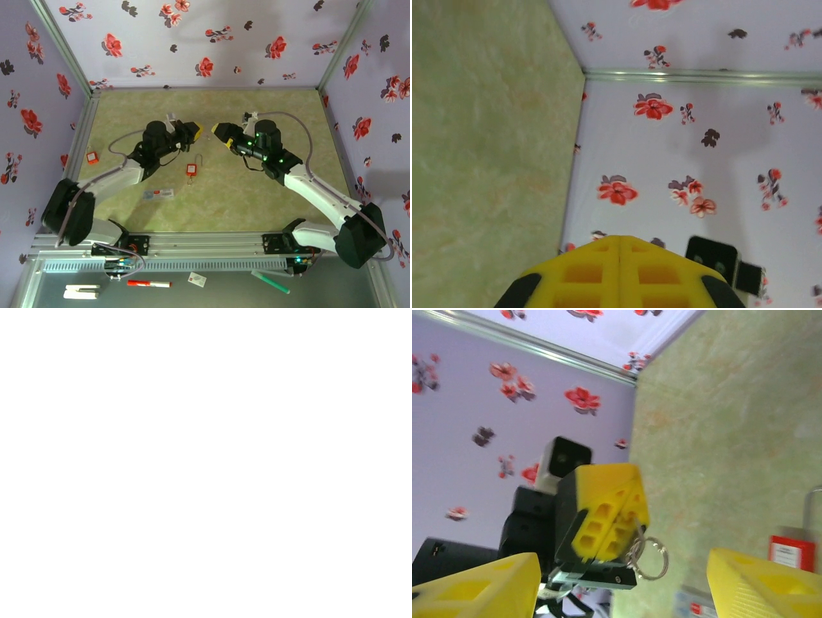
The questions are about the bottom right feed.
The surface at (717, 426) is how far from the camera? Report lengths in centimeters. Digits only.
42.6
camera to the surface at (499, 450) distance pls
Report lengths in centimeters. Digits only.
68.7
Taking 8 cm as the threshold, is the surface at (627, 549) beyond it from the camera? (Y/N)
Y
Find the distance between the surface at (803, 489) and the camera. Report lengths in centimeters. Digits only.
28.2
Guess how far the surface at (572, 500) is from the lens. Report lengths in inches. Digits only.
5.9
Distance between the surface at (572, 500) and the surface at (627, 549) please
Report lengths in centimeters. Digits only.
5.0
